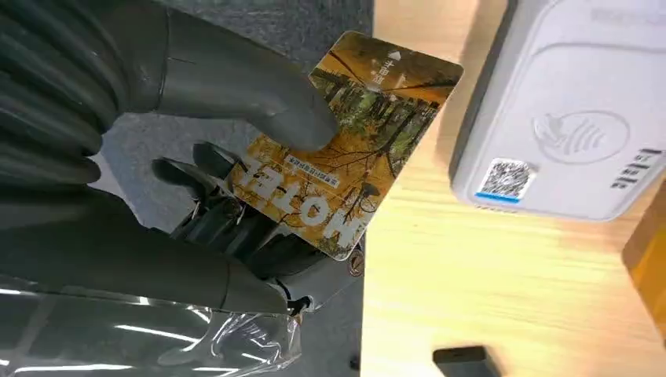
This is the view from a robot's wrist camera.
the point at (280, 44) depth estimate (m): 0.866
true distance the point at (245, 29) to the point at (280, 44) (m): 0.096
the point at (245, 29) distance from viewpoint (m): 0.859
